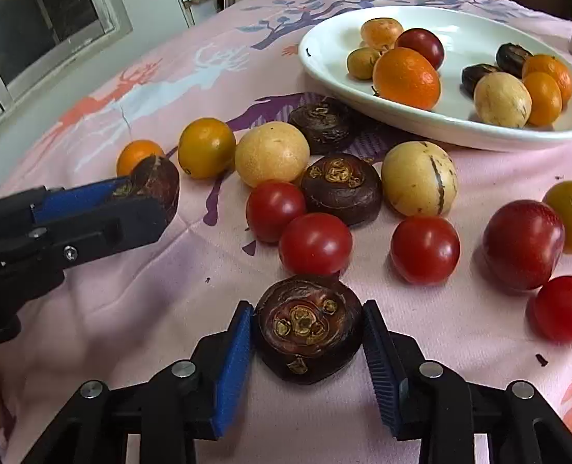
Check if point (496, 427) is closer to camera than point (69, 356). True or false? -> true
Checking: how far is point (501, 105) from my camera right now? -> 5.7 inches
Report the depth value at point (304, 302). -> 4.5 inches
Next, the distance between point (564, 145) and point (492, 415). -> 8.4 inches
